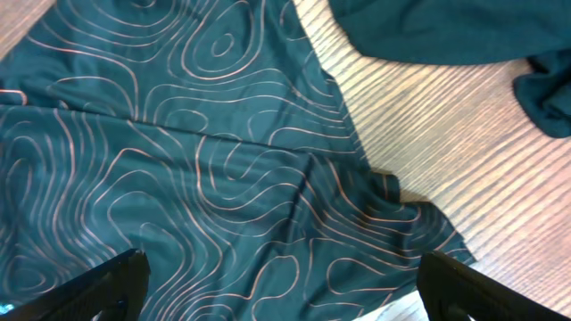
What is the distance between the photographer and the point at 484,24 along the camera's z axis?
24.2 cm

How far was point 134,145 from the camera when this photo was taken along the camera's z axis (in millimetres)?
305

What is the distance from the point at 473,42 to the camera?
0.818ft

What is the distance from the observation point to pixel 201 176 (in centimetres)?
30.1

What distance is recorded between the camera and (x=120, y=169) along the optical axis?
1.016 feet

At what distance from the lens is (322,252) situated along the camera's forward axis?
29.5cm

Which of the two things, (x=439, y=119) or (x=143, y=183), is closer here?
(x=439, y=119)

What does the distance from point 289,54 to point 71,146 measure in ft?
0.834

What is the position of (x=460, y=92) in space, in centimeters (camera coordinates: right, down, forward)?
(16.7, -6.3, 26.9)

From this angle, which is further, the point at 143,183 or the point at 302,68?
the point at 143,183

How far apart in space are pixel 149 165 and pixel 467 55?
0.325 m

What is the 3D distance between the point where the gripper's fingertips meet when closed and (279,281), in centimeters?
22.7

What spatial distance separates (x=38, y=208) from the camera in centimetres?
32.3

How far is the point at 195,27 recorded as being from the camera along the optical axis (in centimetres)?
28.8

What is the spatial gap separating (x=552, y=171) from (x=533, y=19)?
13.9 cm

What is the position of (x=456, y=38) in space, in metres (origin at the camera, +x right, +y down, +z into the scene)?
(0.152, -0.106, 0.252)

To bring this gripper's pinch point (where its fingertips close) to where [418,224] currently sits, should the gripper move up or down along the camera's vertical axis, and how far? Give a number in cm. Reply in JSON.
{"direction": "down", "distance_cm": 2.8}

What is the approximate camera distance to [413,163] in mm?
279

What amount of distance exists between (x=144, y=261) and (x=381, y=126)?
242 mm

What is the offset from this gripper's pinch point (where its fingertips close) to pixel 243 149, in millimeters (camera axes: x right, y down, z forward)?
(-40, -45, 200)

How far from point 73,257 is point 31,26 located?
0.255 metres

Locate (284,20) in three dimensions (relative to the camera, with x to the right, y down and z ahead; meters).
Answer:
(0.001, -0.133, 0.277)

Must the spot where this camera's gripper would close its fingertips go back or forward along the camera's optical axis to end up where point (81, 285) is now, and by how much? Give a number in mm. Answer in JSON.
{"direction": "back", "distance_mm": 29}

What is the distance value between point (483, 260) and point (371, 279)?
0.109 metres
